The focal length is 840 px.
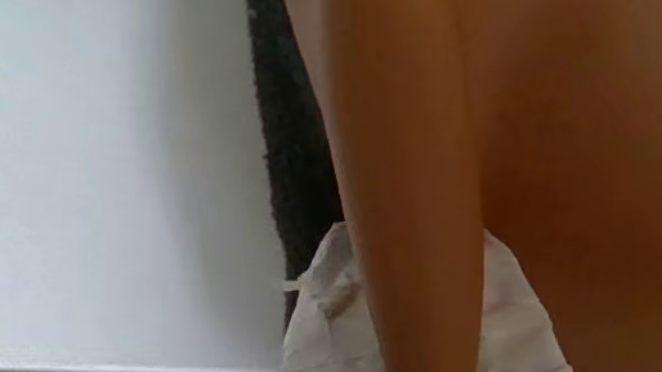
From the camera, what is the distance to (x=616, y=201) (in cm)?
16.4

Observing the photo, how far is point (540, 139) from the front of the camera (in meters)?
0.160

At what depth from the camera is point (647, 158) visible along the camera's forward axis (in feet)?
0.535

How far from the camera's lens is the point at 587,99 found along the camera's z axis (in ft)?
0.524

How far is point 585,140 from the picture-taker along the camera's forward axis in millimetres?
161
